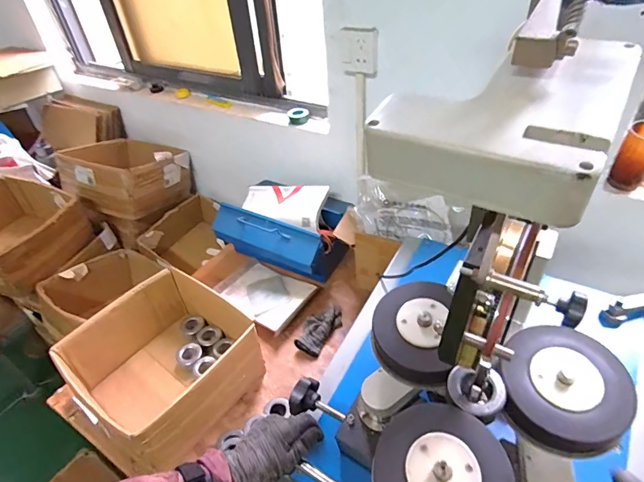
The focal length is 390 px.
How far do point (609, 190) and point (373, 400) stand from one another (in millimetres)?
653

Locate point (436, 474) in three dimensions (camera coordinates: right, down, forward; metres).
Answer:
(0.111, 0.228, 0.382)

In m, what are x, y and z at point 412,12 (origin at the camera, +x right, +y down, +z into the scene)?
(0.230, -0.582, 0.995)

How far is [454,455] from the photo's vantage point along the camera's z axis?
39.6 centimetres

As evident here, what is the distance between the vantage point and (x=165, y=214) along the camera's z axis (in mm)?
1429

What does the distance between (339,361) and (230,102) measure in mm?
957

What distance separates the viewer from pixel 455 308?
15.36 inches

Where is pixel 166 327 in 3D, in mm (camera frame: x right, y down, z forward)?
(-408, 227, 1029)

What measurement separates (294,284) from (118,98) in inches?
43.21

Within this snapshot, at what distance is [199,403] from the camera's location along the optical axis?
768 millimetres

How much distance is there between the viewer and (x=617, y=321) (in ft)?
2.295

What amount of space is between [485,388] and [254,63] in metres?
1.194

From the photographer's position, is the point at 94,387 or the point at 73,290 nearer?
the point at 94,387

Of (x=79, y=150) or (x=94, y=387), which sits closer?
(x=94, y=387)

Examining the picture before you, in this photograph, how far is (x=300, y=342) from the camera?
98.4 centimetres

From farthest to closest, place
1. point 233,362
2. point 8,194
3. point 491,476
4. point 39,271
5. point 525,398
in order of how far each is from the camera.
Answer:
point 8,194
point 39,271
point 233,362
point 525,398
point 491,476

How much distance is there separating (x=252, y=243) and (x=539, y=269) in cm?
73.0

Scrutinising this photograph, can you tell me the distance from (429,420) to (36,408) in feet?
5.976

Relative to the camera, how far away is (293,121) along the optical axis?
1167 mm

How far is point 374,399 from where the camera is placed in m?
0.543

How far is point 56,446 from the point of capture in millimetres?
1587

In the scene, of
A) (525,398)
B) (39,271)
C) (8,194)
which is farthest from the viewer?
(8,194)

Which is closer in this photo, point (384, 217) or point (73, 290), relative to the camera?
point (384, 217)
